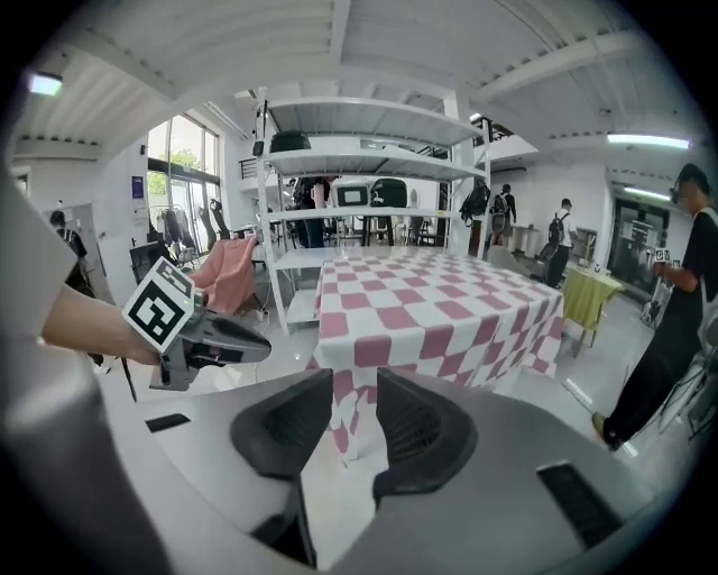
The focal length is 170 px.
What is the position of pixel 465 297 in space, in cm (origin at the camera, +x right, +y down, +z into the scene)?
(28.3, 3.3, 40.3)

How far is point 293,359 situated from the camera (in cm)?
119.8

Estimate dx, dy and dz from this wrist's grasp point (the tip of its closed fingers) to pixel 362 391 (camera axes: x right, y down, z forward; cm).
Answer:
(1.7, 16.5, 20.6)

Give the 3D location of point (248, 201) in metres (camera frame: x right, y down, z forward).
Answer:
(-4.571, -3.477, 5.957)

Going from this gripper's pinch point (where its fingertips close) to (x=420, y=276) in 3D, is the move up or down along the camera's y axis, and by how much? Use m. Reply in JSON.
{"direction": "up", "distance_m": 0.080}

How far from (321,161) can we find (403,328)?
1435 mm

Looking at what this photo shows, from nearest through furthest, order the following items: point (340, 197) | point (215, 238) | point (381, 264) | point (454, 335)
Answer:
point (454, 335), point (381, 264), point (340, 197), point (215, 238)

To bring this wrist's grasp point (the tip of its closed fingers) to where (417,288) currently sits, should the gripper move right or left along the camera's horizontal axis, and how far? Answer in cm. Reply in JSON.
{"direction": "right", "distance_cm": 17.8}

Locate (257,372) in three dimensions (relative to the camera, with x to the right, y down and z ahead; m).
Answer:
(-0.739, 0.645, 1.061)

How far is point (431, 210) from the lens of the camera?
1.27m

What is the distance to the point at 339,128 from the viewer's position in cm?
130.1

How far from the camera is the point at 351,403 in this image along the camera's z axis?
32.2cm

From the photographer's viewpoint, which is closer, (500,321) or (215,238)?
(500,321)

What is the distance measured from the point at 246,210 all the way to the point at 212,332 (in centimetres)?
781.3

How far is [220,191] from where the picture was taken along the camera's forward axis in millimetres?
4582

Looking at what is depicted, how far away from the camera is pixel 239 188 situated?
528.6cm

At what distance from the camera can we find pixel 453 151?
61.76 inches

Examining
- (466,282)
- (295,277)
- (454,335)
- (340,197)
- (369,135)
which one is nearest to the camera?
(454,335)

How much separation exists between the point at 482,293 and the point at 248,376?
1.45 metres

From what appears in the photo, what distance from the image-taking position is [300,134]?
99.7 cm

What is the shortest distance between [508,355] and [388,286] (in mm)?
434

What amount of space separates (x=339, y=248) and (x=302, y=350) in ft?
3.54

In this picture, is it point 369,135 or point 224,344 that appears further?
point 369,135

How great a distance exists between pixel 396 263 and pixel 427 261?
0.16 metres

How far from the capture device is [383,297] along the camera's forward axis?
419 mm

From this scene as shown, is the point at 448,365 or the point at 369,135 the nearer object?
the point at 448,365

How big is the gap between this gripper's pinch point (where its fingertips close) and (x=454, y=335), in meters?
0.28
